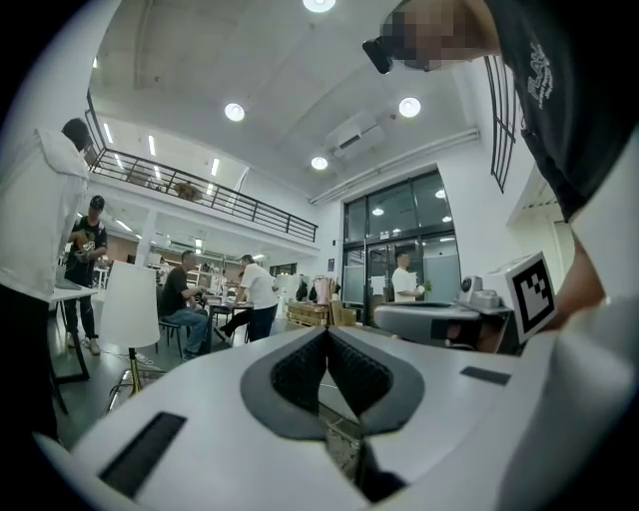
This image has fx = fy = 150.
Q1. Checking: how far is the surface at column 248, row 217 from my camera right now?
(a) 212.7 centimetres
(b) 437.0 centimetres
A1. b

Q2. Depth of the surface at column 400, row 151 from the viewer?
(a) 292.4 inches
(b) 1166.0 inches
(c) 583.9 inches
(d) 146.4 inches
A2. d

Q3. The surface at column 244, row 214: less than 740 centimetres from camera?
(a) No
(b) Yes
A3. b

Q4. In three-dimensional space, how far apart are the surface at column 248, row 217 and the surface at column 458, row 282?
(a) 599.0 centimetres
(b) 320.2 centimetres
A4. a

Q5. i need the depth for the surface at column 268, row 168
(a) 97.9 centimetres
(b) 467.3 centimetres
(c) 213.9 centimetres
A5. b

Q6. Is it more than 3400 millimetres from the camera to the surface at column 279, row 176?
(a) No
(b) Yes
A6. b

